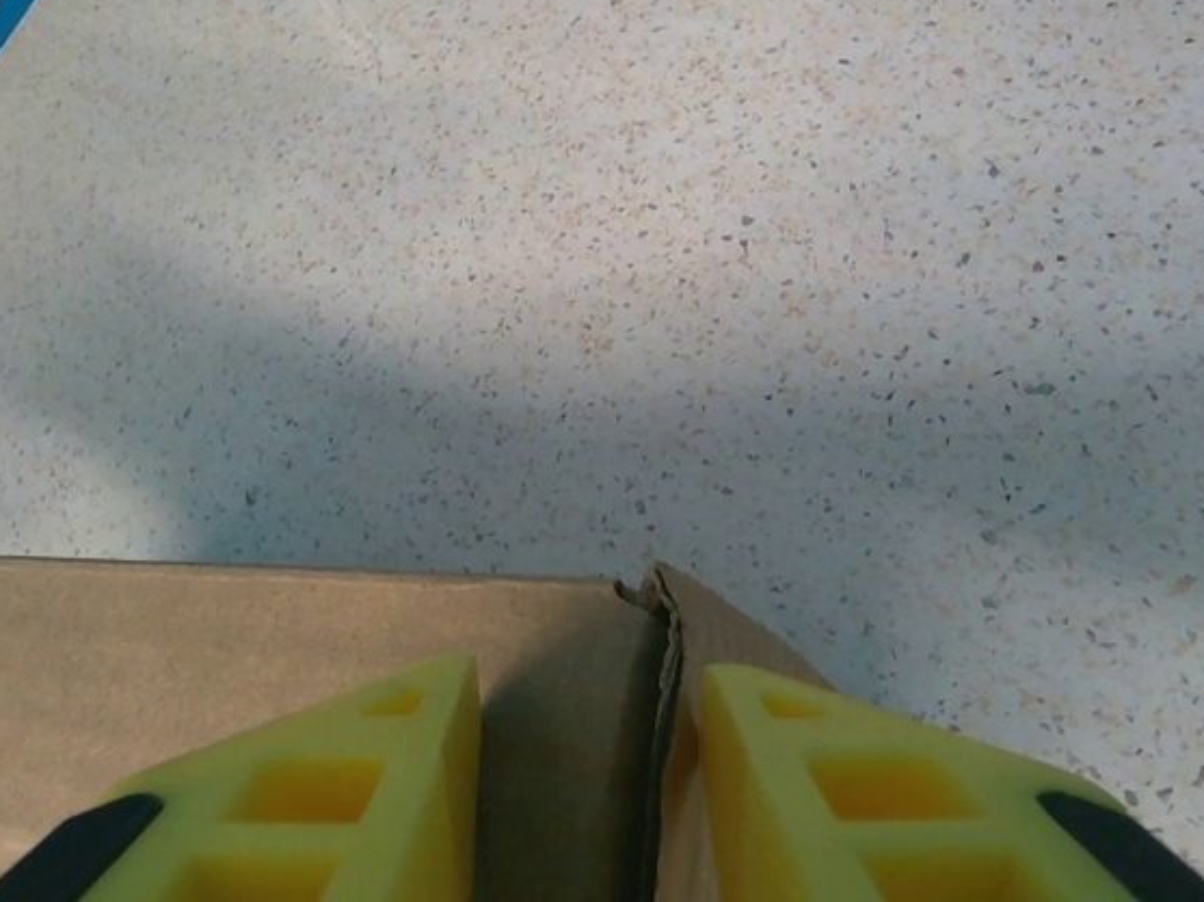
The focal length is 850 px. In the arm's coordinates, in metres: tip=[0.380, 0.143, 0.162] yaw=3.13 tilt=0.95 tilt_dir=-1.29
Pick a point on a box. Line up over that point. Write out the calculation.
Box: at (44, 675)
Going straight down, the gripper lands at: (595, 706)
Offset right in the picture ~ -0.086 m
Offset up in the picture ~ 0.007 m
Picture right, in the arm's axes = (cos(yaw), sin(yaw)) = (cos(3.13), sin(3.13)) = (-1.000, 0.012)
Picture up, in the arm's axes = (-sin(yaw), cos(yaw)) = (-0.012, -1.000)
Move = offset right * picture right + offset up * picture up = -0.086 * (-1.000, 0.012) + 0.007 * (-0.012, -1.000) = (0.086, -0.008) m
Goal = tip + move = (0.380, 0.143) + (0.086, -0.008) = (0.466, 0.135) m
Length of the move = sqrt(0.086**2 + (-0.008)**2) = 0.086 m
Lined up before moving (within 0.02 m)? 0.086 >= 0.02, so no
